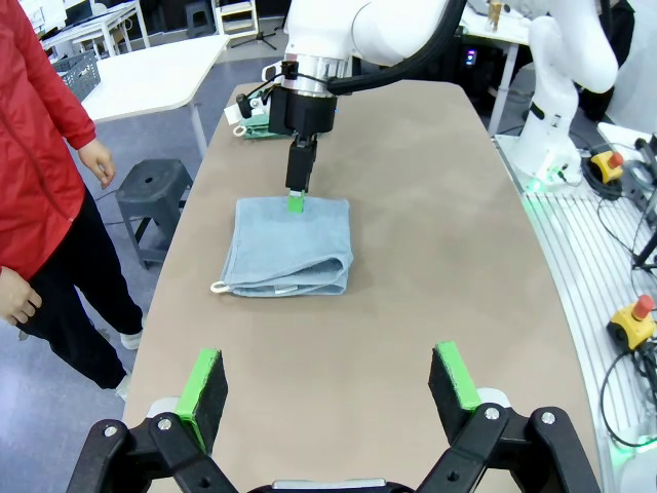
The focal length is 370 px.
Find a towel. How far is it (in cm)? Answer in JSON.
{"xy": [285, 254], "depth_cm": 54.2}
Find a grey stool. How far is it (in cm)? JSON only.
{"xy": [149, 194], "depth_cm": 133.0}
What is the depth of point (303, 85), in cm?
44.4
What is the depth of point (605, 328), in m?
0.59
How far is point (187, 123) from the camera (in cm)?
246.2
